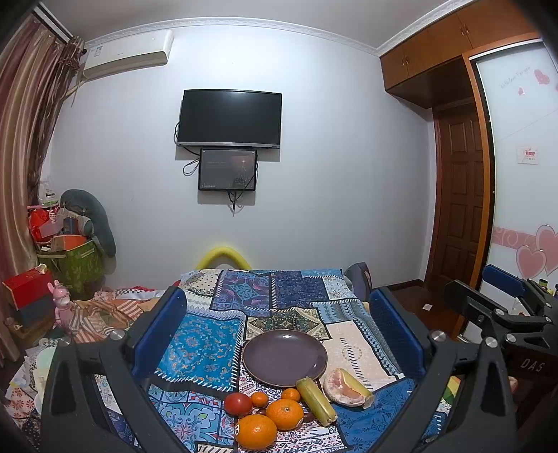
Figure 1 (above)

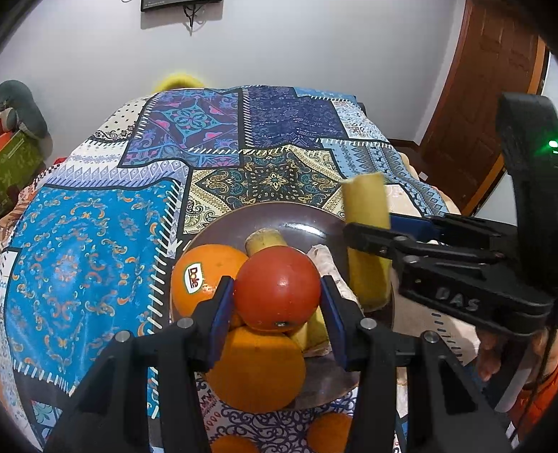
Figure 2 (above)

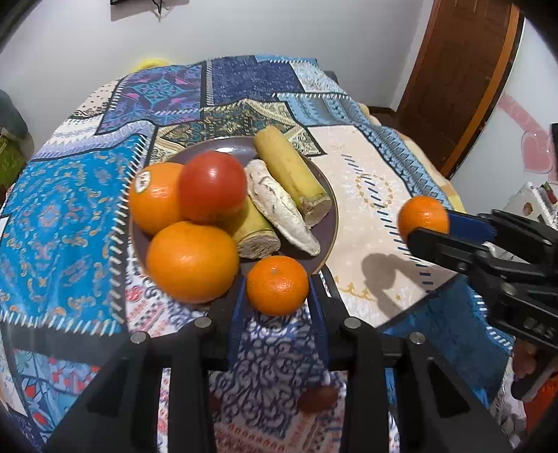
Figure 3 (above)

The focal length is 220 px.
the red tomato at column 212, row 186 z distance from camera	127 mm
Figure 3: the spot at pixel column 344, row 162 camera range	275 mm
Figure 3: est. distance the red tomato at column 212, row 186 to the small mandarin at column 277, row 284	69 mm
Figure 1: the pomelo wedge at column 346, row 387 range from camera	329 mm
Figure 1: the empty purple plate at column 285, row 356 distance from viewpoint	453 mm
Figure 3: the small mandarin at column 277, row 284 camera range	103 mm
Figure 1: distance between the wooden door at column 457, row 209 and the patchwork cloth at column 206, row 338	2238 mm
